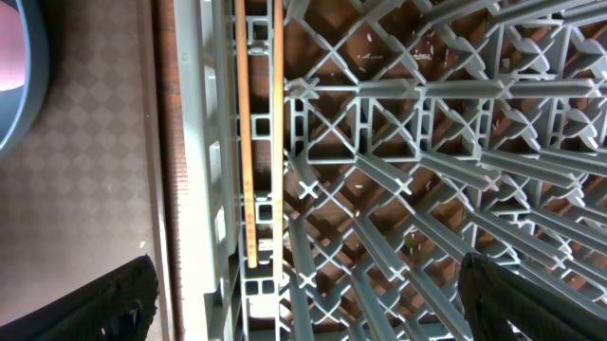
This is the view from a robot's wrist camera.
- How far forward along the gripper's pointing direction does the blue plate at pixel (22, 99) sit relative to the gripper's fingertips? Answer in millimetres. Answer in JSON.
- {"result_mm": 103}
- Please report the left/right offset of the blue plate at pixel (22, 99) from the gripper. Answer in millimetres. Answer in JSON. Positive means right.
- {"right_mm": -160}
